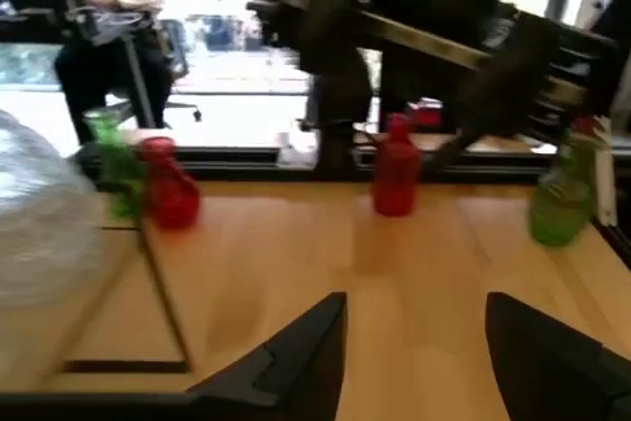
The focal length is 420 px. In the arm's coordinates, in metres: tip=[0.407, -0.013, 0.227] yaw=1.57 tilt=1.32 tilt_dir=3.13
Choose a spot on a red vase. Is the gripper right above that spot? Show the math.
Red vase: at (395, 168)
Where the gripper would land: below the picture
Offset right in the picture ≈ 0.021 m
Offset up in the picture ≈ 0.397 m
Picture right, in the arm's axes = (cos(yaw), sin(yaw)) = (cos(1.57), sin(1.57)) = (0.001, 1.000)
Picture up, in the arm's axes = (-sin(yaw), cos(yaw)) = (-1.000, 0.001)
Move = offset right × picture right + offset up × picture up = 0.021 × (0.001, 1.000) + 0.397 × (-1.000, 0.001) = (-0.397, 0.021) m
Goal = tip + move = (0.407, -0.013) + (-0.397, 0.021) = (0.010, 0.008) m
Distance to move = √((-0.397)² + 0.021²) = 0.398 m
Lined up (within 0.02 m)? 0.398 ≥ 0.02, so no
